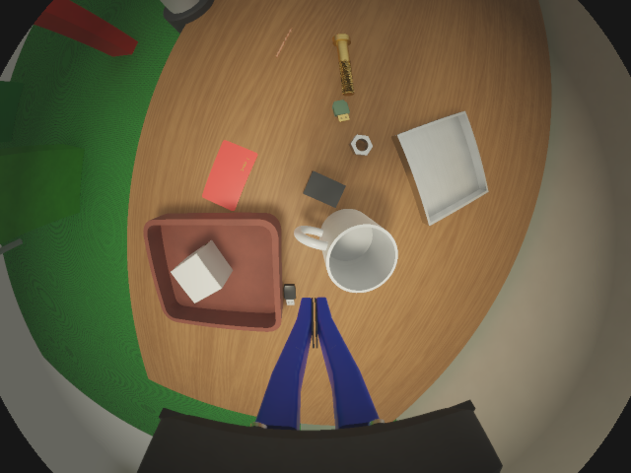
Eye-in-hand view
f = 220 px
(1) Test item: indicate whether the mug at (354,250) is located left or right of the gripper.
Solution: right
(2) How far away from the fingertips is the block at (323,189)? Give it in m.
Solution: 0.160 meters
(3) What is the up/down distance the TCP must travel in the tool frame to align with the plug at (341,110)? Give it in m.
Solution: up: 0.170 meters
(4) Give the up/down error between the gripper's forward axis and the nut at (366,144), measured in the wrist camera view. Give it in m.
Solution: up: 0.127 meters
